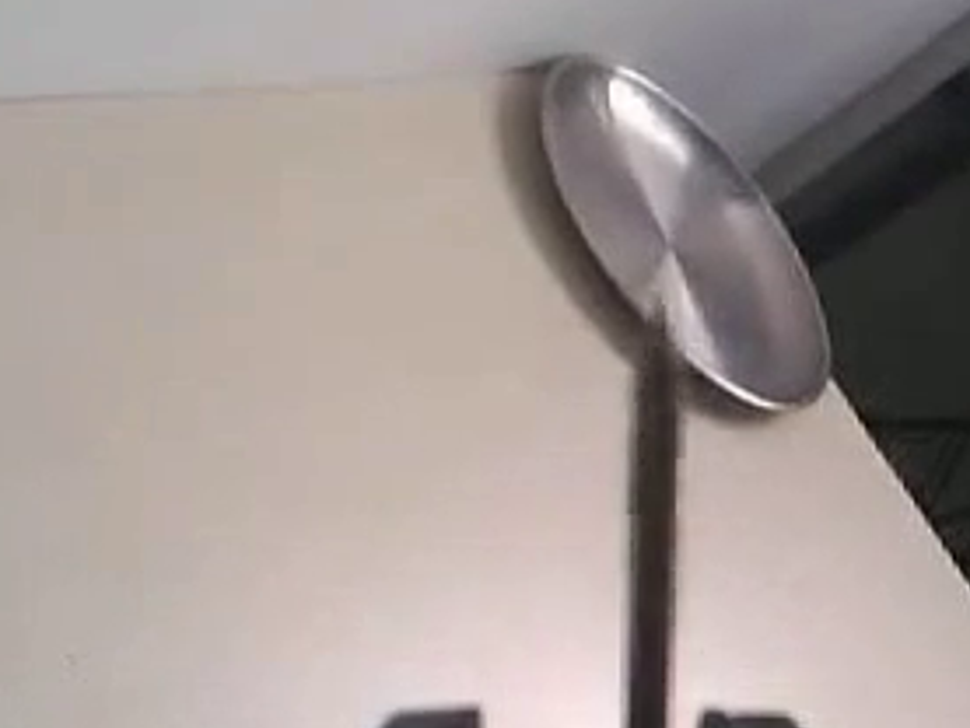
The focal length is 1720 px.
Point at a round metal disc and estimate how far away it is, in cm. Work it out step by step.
Location: (681, 229)
Endpoints: (545, 83), (821, 385)
Size in pixels = √((821 - 545)² + (385 - 83)²) = 409 px
Real size ≈ 20.1 cm
Distance = focal length × real size / size in pixels = 1720 × 20.1 / 409 = 84.5 cm
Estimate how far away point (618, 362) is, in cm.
72.8
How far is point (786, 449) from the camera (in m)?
0.805
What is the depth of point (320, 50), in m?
0.638
